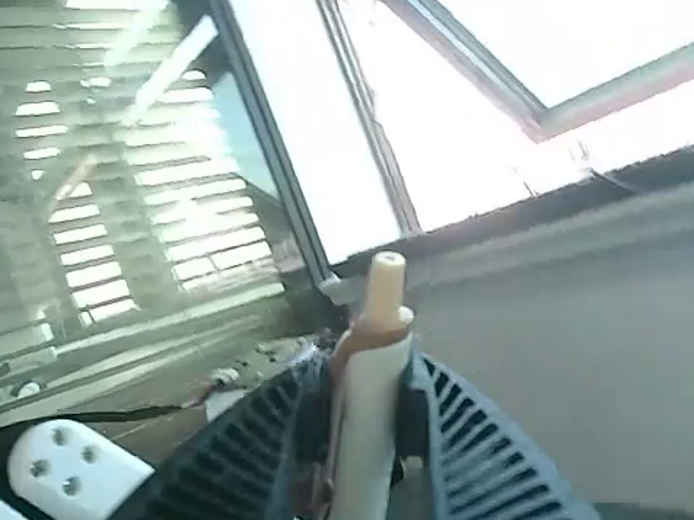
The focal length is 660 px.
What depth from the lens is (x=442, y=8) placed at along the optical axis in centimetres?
99.8

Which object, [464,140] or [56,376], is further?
[464,140]

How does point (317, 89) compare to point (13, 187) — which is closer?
point (13, 187)

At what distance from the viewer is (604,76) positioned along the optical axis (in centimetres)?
97.2

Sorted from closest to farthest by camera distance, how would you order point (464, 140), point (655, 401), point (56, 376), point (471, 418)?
point (471, 418) → point (655, 401) → point (56, 376) → point (464, 140)

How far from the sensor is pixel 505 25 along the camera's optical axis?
981 mm

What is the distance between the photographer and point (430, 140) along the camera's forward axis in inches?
39.22

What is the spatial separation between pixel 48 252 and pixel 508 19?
70.4cm

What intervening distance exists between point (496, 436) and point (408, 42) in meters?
0.98

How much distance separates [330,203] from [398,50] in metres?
0.29

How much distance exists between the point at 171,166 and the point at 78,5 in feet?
0.73

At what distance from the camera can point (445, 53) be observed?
1.02 metres

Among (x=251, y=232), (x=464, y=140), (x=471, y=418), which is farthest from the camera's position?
(x=464, y=140)

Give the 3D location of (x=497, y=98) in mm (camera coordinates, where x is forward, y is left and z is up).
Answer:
(1063, -249, 267)

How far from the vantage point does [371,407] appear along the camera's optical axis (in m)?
0.12

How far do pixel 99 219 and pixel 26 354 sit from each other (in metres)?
0.17

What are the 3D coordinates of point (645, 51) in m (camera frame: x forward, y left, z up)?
(0.903, -0.424, 0.297)

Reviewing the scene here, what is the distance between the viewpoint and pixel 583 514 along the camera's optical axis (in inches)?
3.30

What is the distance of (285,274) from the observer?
2.833 feet

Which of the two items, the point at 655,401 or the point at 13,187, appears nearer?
the point at 655,401

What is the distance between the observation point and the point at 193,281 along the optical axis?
811mm

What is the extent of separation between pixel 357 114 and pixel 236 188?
0.690ft

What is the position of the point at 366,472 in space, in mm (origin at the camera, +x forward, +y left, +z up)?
(124, -4, -40)
